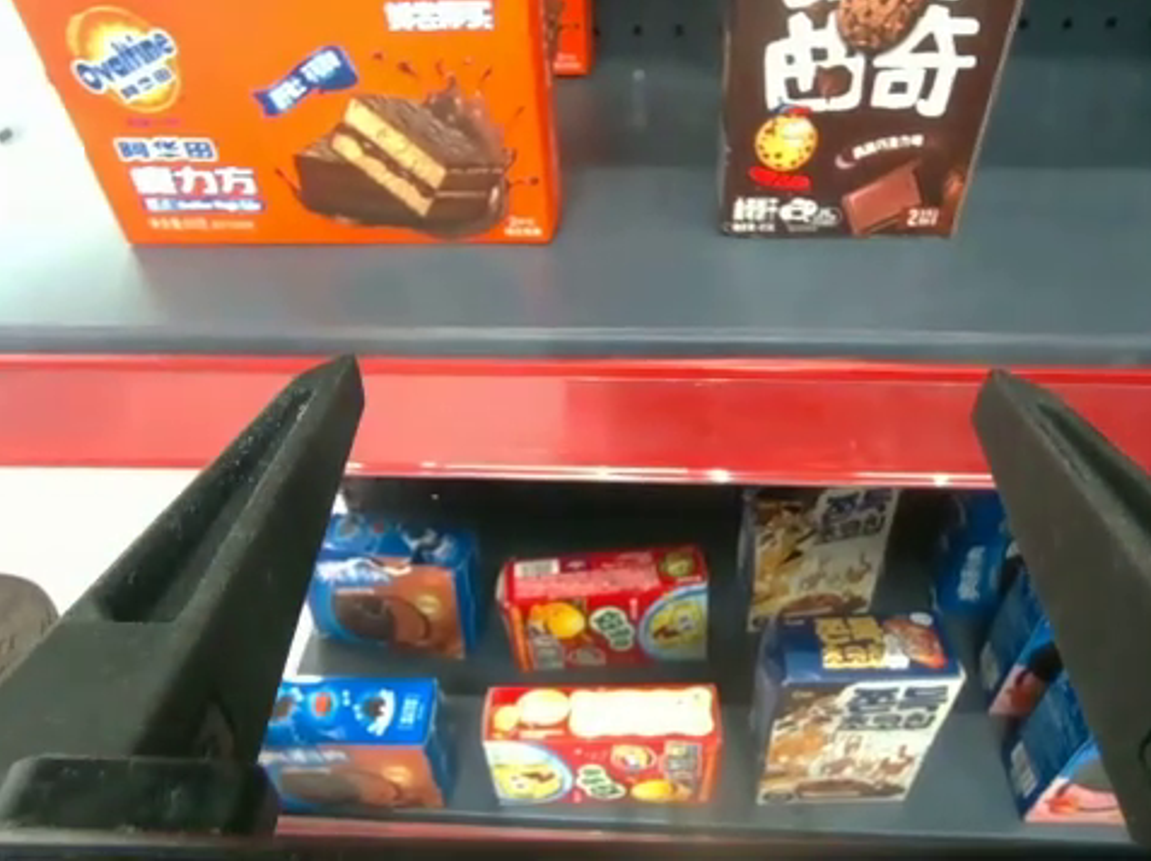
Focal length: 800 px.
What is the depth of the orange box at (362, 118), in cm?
29.6
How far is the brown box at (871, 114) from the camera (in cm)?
28.0
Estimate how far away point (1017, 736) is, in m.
0.593
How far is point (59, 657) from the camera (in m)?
0.072
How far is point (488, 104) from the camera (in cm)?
26.9
